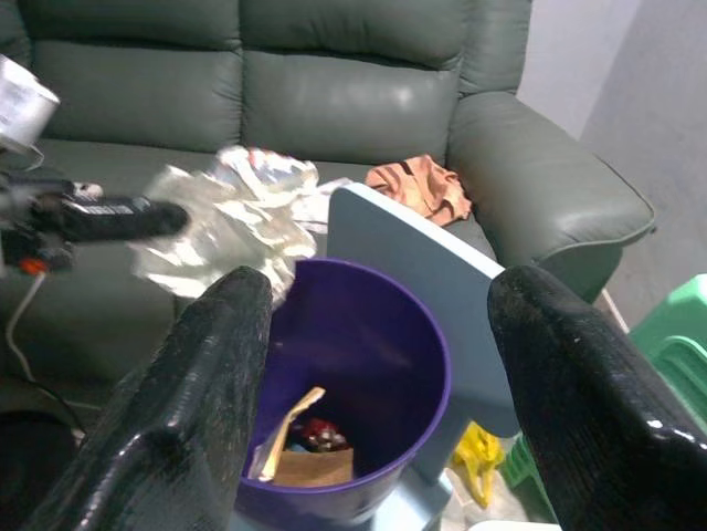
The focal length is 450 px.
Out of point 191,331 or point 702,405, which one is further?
point 702,405

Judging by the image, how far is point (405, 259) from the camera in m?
0.569

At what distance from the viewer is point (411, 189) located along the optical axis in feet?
3.189

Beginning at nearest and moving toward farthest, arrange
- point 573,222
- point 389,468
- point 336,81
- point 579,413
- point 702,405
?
point 579,413, point 389,468, point 702,405, point 573,222, point 336,81

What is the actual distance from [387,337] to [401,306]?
5.5 centimetres

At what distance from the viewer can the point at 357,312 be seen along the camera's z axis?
0.588m

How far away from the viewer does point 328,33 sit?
1.035 metres

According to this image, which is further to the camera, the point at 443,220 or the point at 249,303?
the point at 443,220

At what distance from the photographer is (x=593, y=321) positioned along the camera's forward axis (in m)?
0.069

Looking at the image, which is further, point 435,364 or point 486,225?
point 486,225

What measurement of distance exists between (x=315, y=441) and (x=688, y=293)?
0.564 metres

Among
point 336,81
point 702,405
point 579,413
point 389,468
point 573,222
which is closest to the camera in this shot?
point 579,413

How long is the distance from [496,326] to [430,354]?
40.4 centimetres

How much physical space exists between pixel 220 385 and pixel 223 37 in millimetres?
1170

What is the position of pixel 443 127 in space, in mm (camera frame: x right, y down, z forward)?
(226, -330, 1110)

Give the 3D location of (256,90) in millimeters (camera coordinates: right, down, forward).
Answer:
(-232, -413, 1082)

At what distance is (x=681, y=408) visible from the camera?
5.6cm

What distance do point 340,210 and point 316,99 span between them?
0.536 metres

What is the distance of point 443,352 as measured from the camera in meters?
0.462

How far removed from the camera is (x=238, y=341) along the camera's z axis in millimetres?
72

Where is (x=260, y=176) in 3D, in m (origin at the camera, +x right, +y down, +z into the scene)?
(-0.071, -0.064, 0.341)

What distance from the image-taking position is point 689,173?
1.027 m

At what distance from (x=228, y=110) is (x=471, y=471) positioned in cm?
99.9
